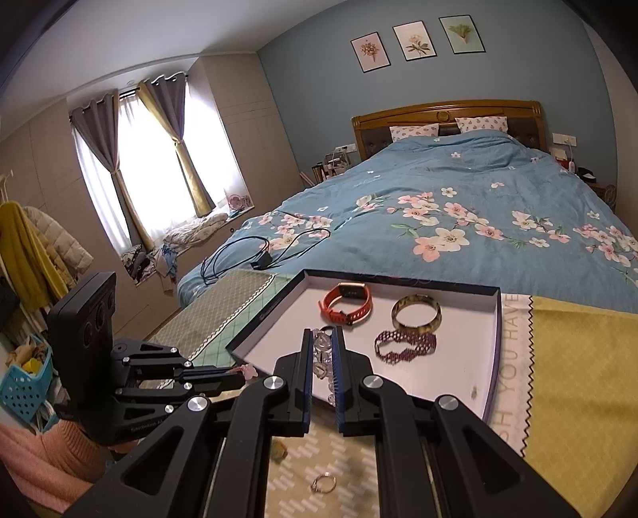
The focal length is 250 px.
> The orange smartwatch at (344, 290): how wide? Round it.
Approximately 7 centimeters
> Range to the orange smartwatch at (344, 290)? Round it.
Approximately 35 centimeters
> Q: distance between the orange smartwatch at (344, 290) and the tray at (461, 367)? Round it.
Approximately 19 centimeters
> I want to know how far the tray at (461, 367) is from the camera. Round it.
Approximately 20 centimeters
